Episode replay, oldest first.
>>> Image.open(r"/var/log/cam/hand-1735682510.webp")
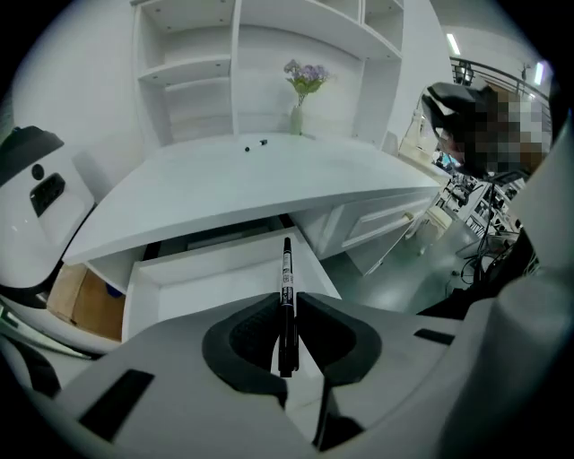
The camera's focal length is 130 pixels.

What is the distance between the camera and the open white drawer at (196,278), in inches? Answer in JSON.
{"result_in": 7.0}
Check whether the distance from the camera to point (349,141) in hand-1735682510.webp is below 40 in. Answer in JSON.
{"result": true}
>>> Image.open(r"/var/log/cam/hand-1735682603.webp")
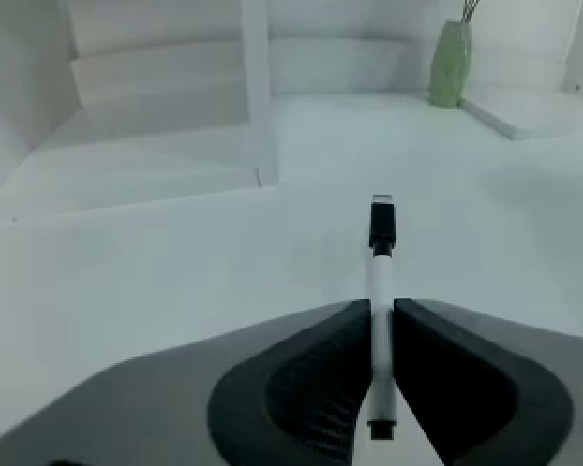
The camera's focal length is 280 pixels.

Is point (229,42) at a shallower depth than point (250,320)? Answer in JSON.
{"result": false}
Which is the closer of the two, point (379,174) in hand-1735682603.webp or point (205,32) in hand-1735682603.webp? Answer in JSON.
{"result": "point (379,174) in hand-1735682603.webp"}
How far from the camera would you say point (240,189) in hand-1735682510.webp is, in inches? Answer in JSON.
{"result_in": 6.0}
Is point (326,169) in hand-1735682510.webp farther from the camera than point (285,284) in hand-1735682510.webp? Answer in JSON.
{"result": true}
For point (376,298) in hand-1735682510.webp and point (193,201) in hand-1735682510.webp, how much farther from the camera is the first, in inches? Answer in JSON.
{"result_in": 25.9}
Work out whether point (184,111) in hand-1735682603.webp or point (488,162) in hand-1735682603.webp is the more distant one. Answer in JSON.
{"result": "point (184,111) in hand-1735682603.webp"}
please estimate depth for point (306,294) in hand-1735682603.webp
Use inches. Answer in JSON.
{"result_in": 6.3}
